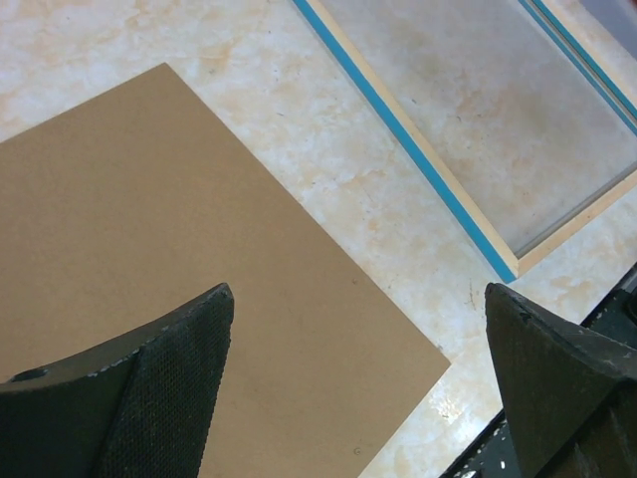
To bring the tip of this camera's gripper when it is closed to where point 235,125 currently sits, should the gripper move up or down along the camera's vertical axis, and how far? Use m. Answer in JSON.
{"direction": "up", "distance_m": 0.132}

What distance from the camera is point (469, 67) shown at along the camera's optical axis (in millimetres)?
526

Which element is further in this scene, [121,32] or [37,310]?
[121,32]

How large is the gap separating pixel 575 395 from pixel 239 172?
0.371 meters

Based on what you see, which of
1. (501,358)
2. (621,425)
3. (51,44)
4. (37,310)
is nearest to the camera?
(621,425)

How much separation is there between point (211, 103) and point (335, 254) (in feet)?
0.652

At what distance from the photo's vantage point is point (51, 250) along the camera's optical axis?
1.201ft

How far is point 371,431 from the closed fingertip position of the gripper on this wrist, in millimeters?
247

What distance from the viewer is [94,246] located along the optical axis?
37.3 centimetres

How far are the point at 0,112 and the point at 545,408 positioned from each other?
18.80 inches

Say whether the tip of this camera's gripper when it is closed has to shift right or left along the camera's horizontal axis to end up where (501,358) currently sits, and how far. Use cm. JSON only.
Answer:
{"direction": "right", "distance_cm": 4.2}

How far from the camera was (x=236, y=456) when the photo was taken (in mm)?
331

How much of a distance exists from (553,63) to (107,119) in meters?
0.551

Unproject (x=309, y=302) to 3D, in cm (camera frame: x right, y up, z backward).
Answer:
(-0.7, -5.6, -38.3)

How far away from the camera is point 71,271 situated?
0.362m

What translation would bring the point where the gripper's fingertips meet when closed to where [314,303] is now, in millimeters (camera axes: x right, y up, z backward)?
(-18, -37, -235)

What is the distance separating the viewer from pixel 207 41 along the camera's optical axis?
18.50 inches

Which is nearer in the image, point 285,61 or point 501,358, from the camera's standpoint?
point 501,358

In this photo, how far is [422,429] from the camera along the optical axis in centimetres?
36.0

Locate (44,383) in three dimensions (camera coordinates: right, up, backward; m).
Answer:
(-0.042, -0.022, -0.070)

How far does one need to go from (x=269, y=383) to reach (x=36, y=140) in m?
0.293

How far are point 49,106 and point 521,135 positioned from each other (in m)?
0.497

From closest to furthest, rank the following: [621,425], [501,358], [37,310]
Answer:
1. [621,425]
2. [501,358]
3. [37,310]

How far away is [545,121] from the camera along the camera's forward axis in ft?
1.691

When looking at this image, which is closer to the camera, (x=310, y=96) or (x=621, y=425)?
(x=621, y=425)

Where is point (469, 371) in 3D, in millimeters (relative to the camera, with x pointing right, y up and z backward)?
(139, -123, -385)

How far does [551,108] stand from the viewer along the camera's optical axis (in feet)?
1.726
